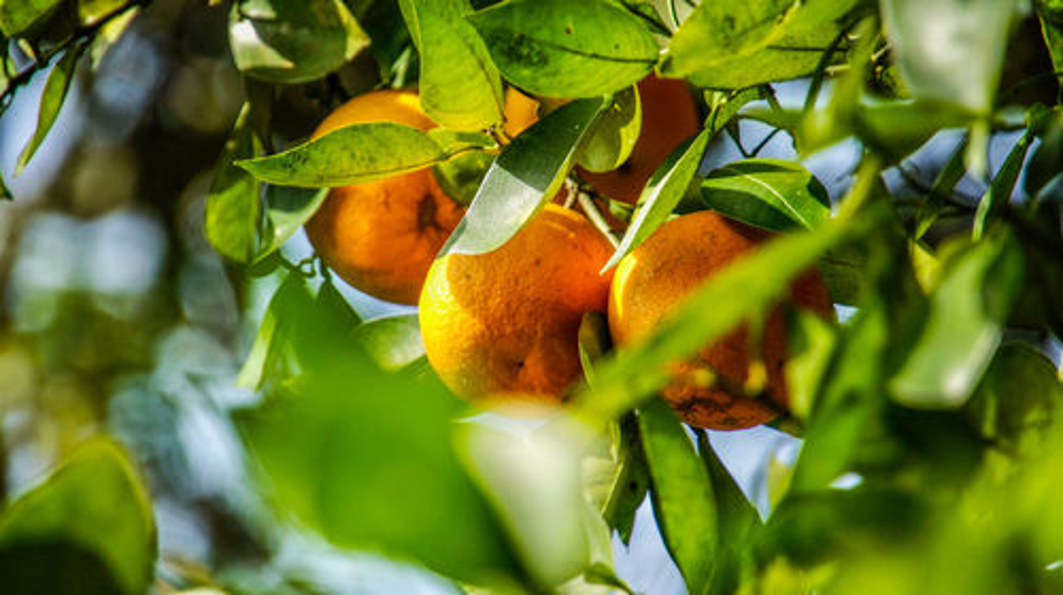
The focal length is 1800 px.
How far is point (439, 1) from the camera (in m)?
0.56
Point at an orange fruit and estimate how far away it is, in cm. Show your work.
Position in the image: (723, 355)
Opposite edges: (660, 228), (764, 421)
Size in pixels = √((764 - 660)² + (421 - 228)²) = 219 px
Real size ≈ 7.0 cm
Distance from the camera = focal length · real size / size in pixels = 1800 · 7.0 / 219 = 57.5 cm
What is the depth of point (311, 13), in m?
0.72
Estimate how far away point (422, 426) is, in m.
0.34
